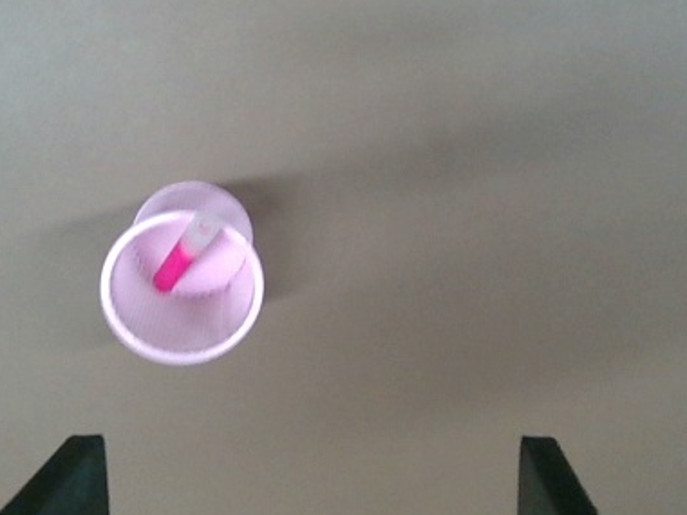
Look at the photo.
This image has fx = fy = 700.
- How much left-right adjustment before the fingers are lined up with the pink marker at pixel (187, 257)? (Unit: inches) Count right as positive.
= -3.6
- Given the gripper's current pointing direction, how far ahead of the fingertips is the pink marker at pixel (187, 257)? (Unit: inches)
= 9.6
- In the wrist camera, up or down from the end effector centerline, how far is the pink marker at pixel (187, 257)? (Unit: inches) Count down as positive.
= -0.6
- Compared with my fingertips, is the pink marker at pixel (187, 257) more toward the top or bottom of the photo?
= top
